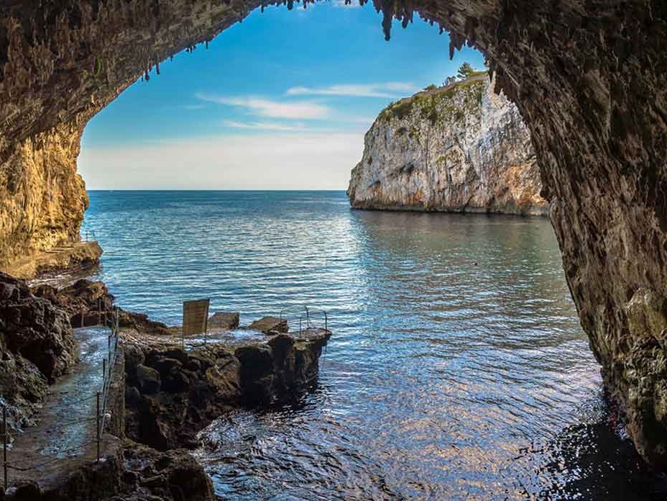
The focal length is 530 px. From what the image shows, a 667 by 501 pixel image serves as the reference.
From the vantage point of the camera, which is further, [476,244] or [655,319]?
[476,244]

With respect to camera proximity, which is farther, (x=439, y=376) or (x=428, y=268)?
(x=428, y=268)

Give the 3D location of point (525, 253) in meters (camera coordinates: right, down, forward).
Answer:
(18.63, 0.25, 51.71)

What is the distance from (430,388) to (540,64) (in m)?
12.0

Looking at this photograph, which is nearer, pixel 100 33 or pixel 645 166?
pixel 645 166

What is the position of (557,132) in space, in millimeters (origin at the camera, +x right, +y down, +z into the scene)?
(6443, -3400, 15357)

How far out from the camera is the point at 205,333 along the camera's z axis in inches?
821

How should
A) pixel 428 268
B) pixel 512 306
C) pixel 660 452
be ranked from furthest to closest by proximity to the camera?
pixel 428 268, pixel 512 306, pixel 660 452

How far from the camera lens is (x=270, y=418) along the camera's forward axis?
17.7m

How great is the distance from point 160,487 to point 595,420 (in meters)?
13.6

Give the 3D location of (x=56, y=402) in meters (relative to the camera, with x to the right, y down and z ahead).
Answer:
(-6.04, 3.32, 11.68)

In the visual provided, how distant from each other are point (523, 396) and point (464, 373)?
9.51 ft

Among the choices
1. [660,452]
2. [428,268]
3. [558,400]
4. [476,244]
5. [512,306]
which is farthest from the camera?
[476,244]

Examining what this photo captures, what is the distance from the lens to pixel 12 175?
111 feet

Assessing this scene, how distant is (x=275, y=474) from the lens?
46.6ft

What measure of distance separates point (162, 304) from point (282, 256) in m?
21.3

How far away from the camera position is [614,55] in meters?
10.8

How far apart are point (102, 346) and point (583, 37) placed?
15347mm

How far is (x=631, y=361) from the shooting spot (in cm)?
1295

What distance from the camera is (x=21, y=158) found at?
3443 cm

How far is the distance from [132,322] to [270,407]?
7801 millimetres

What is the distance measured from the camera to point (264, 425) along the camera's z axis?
17134 millimetres

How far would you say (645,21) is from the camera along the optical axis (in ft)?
30.9
